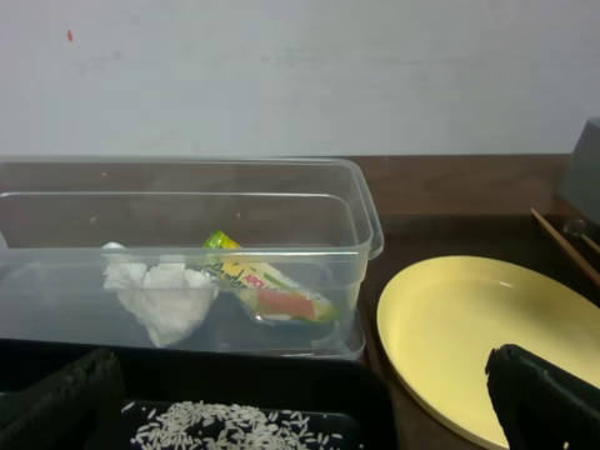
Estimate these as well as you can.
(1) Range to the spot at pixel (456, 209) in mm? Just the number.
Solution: 490
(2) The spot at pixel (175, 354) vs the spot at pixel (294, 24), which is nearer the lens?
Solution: spot at pixel (175, 354)
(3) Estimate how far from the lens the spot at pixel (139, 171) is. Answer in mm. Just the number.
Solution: 344
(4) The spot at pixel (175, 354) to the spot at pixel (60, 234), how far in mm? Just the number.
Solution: 200
